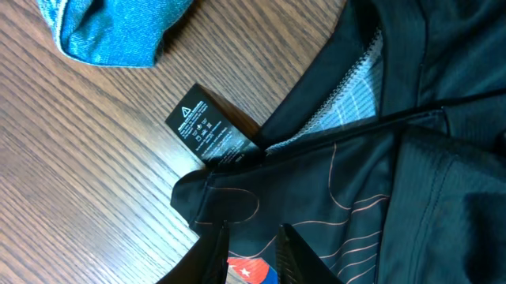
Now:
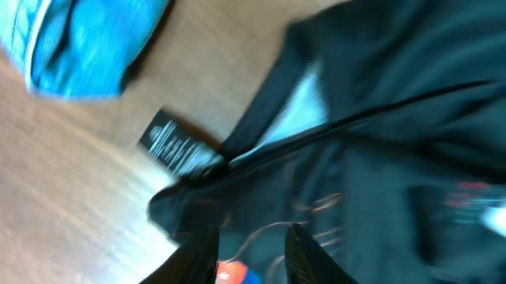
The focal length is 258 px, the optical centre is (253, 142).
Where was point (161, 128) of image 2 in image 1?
[190, 109]
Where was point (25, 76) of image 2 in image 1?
[53, 37]
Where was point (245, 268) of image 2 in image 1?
[267, 266]
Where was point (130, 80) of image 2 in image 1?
[163, 51]
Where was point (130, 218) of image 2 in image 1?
[150, 201]
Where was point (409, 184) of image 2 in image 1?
[469, 191]
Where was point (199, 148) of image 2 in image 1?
[231, 133]
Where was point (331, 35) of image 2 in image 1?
[400, 12]
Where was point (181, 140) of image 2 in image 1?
[211, 124]
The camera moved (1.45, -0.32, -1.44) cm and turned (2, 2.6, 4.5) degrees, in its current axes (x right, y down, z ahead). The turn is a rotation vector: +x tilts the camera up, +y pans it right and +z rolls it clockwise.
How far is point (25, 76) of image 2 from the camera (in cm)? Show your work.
Same point in image 1: (53, 37)
Lens distortion: small
With the camera's turn undone = (53, 37) rotated by (-2, -2.6, -4.5) degrees = (29, 60)
Parallax in y = 60 - 76 = -16 px
Pixels from centre = 60 - 142 = -82 px
Depth = (focal length * move down - pixels from centre * move ahead) / parallax = (258 * (-0.32) - (-82) * (-1.44)) / (-16) = (-82.56 - 118.08) / (-16) = -200.64 / (-16) = 12.5 cm
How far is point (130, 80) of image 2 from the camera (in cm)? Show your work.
Same point in image 1: (163, 51)
Lens distortion: small
With the camera's turn undone = (163, 51) rotated by (-2, -2.6, -4.5) degrees = (144, 67)
Parallax in x = 144 - 130 = 14 px
Pixels from centre = 144 - 253 = -109 px
Depth = (focal length * move right - pixels from centre * move ahead) / parallax = (258 * 1.45 - (-109) * (-1.44)) / 14 = (374.1 - 156.96) / 14 = 217.14 / 14 = 15.5 cm
